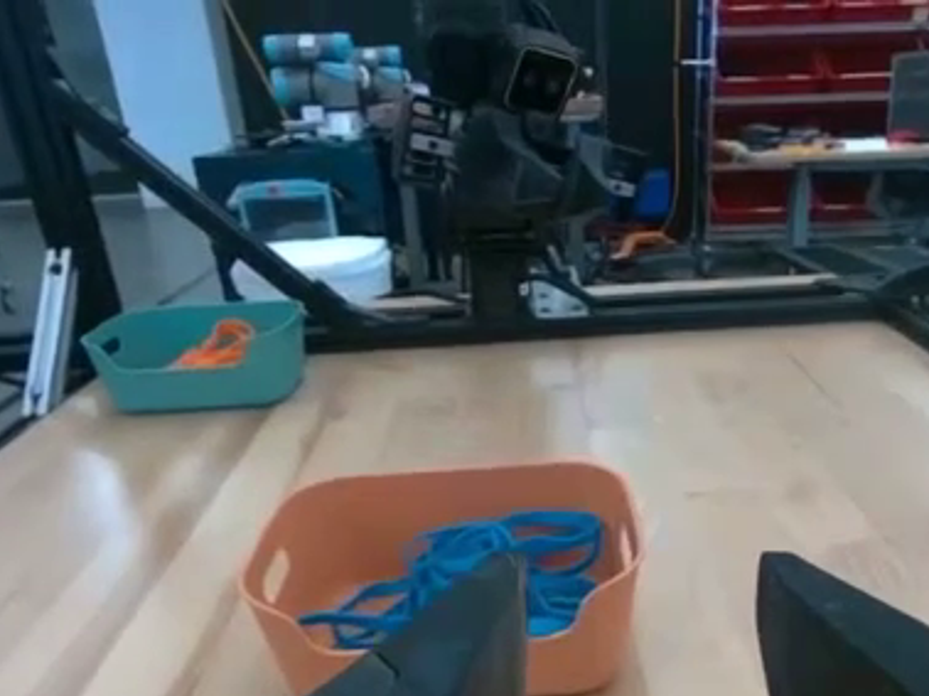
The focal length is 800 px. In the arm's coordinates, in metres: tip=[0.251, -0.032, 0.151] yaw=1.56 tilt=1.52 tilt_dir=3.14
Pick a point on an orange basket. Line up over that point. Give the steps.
Orange basket: at (342, 527)
Where the gripper would land: below the picture
Error right in the picture ≈ -0.124 m
Error up in the picture ≈ 0.226 m
Picture right, in the arm's axes = (cos(yaw), sin(yaw)) = (cos(1.56), sin(1.56)) = (0.011, 1.000)
Picture up, in the arm's axes = (-sin(yaw), cos(yaw)) = (-1.000, 0.011)
Move = error right × picture right + error up × picture up = -0.124 × (0.011, 1.000) + 0.226 × (-1.000, 0.011) = (-0.227, -0.122) m
New position = tip + move = (0.251, -0.032) + (-0.227, -0.122) = (0.024, -0.154) m
Length of the move = √((-0.227)² + (-0.122)²) = 0.258 m
Lined up to begin with (within 0.02 m)? 0.258 ≥ 0.02, so no
